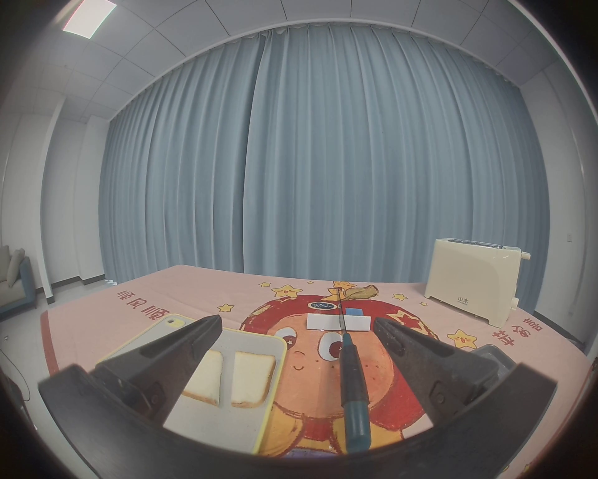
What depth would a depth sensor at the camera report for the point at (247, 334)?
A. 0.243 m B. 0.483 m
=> A. 0.243 m
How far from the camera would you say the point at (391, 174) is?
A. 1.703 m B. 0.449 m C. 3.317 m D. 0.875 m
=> D. 0.875 m
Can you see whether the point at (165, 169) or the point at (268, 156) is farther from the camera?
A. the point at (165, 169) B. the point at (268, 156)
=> A. the point at (165, 169)
